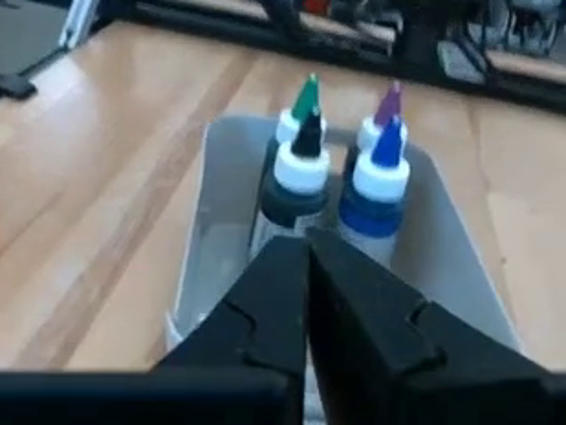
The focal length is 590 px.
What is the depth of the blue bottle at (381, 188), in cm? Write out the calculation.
Real size ≈ 2.9 cm
Edge pixels: (348, 179), (405, 195)
Size in pixels = sqrt((405 - 348)^2 + (195 - 179)^2) = 59 px
Depth = focal length * real size / size in pixels = 590 * 2.9 / 59 = 29.0 cm
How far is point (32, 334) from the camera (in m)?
0.300
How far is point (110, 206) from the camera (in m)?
0.400
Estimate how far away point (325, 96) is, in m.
0.606
